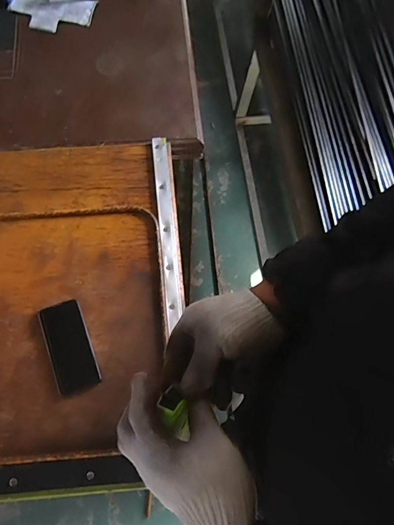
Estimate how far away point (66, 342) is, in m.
0.628
